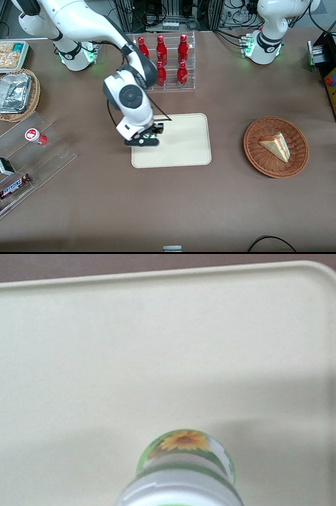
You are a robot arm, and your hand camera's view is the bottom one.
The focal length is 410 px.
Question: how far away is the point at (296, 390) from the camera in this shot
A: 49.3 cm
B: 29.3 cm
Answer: B

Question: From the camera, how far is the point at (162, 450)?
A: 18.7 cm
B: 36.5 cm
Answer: A

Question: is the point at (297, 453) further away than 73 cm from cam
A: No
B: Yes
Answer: A

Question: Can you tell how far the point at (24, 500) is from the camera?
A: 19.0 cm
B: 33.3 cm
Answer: B

